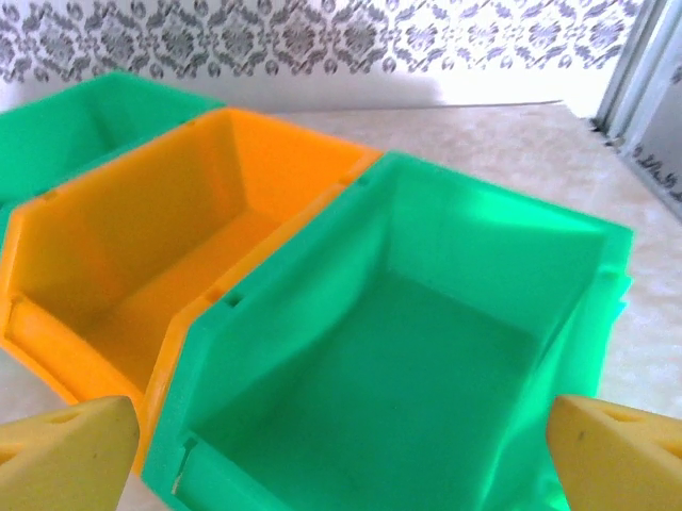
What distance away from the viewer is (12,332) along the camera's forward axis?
197 millimetres

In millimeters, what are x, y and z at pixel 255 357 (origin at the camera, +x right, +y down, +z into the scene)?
(-35, 39, 169)

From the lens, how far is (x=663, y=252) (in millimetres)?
278

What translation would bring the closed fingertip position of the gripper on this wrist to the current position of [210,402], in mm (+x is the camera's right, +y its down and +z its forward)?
(-49, 18, 61)

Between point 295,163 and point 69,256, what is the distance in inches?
5.30

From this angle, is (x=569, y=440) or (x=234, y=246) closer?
(x=569, y=440)

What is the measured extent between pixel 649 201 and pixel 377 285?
9.13 inches

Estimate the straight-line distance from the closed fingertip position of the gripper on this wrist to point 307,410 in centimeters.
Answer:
11.6

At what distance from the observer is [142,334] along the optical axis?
233mm

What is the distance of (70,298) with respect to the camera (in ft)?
0.728

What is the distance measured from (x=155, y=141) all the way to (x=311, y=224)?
0.121 m

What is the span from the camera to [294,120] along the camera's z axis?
16.88 inches

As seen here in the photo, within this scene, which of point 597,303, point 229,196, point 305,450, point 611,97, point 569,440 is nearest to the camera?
point 569,440

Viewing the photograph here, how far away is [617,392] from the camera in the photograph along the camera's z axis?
0.207 meters

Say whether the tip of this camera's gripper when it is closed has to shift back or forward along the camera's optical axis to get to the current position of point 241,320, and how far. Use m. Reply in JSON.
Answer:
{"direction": "forward", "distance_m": 0.057}

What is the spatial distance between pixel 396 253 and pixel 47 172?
261 mm

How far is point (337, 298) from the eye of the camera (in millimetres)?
216

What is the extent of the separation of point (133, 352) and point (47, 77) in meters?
0.366

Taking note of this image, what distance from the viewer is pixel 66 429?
73 millimetres

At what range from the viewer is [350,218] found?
0.193 metres

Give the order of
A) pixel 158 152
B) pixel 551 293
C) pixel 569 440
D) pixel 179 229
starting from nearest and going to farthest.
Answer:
pixel 569 440 → pixel 551 293 → pixel 158 152 → pixel 179 229

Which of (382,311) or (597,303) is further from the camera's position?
(382,311)

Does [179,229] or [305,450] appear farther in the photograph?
[179,229]

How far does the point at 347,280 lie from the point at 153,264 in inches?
4.99

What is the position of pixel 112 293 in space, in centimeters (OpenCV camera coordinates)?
(-13.3, 1.9, 24.2)

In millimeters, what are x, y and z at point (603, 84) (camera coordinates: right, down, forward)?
(277, -185, 437)

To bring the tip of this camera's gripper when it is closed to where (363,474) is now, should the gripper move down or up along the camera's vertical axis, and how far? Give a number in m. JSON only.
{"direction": "down", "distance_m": 0.058}
